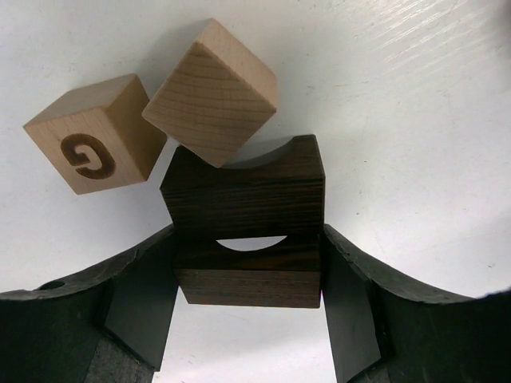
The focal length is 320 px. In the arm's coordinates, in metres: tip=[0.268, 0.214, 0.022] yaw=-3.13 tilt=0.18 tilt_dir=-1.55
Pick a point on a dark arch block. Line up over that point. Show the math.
Dark arch block: at (249, 275)
Going straight down, the gripper lands at: (250, 228)
Offset right in the picture: about 0.001 m
Offset up in the picture: about 0.008 m, after correcting for the viewing angle (in raw pixels, the point is below the landing spot)
Picture right, in the arm's axes = (cos(yaw), sin(yaw)) = (cos(-3.13), sin(-3.13)) = (-1.000, -0.012)
Picture up, in the arm's axes = (-sin(yaw), cos(yaw)) = (0.012, -1.000)
Move = offset right * picture right + offset up * picture up = 0.001 * (-1.000, -0.012) + 0.008 * (0.012, -1.000) = (-0.001, -0.008) m
Goal = tip + move = (0.268, 0.214) + (-0.001, -0.008) = (0.267, 0.206) m
Distance to move = sqrt((-0.001)^2 + (-0.008)^2) = 0.008 m
Lined up before moving (within 0.02 m)? 0.008 < 0.02, so yes
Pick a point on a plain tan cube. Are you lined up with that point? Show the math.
Plain tan cube: at (211, 92)
Going straight down, the gripper lands at: (250, 228)
Offset right in the picture: about -0.008 m
Offset up in the picture: about 0.073 m
Picture right, in the arm's axes = (cos(yaw), sin(yaw)) = (cos(-3.13), sin(-3.13)) = (-1.000, -0.012)
Picture up, in the arm's axes = (-sin(yaw), cos(yaw)) = (0.012, -1.000)
Move = offset right * picture right + offset up * picture up = -0.008 * (-1.000, -0.012) + 0.073 * (0.012, -1.000) = (0.009, -0.073) m
Goal = tip + move = (0.268, 0.214) + (0.009, -0.073) = (0.277, 0.141) m
Distance to move = sqrt(0.009^2 + (-0.073)^2) = 0.074 m
Lined up (within 0.02 m)? 0.074 >= 0.02, so no
